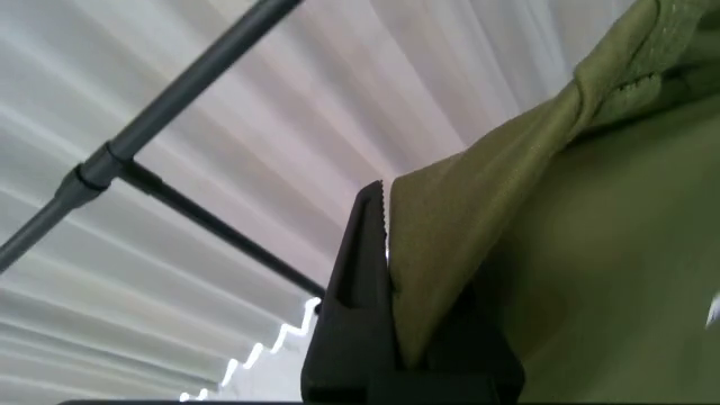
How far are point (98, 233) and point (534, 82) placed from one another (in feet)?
4.738

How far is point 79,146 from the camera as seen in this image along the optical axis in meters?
0.945

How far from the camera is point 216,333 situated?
1.523 metres

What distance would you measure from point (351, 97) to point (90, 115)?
2.216 ft

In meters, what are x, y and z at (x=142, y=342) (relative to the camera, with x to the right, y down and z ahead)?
(-0.845, 0.539, 1.437)

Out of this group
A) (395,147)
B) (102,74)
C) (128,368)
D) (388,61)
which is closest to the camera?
(102,74)

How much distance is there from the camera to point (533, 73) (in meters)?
1.135

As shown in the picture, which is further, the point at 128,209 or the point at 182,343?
the point at 182,343

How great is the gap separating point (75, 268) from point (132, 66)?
2.327ft

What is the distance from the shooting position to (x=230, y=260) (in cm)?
133.6

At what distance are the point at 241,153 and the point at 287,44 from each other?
1.146 feet

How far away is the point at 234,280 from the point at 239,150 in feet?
1.803

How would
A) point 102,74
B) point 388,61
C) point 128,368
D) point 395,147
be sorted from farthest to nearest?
point 128,368, point 395,147, point 388,61, point 102,74

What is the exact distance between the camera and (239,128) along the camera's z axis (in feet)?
3.458

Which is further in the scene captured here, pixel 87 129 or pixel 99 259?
pixel 99 259

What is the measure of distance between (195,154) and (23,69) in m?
0.403

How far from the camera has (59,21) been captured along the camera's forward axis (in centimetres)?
78.2

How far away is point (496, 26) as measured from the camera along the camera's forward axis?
3.392ft

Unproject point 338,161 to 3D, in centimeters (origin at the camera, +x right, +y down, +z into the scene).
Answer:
(-6.2, -14.5, 120.4)

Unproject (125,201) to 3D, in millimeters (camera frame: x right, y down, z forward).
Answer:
(-696, -12, 1097)

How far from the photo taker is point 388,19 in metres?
0.959

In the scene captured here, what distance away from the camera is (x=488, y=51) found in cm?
107.2
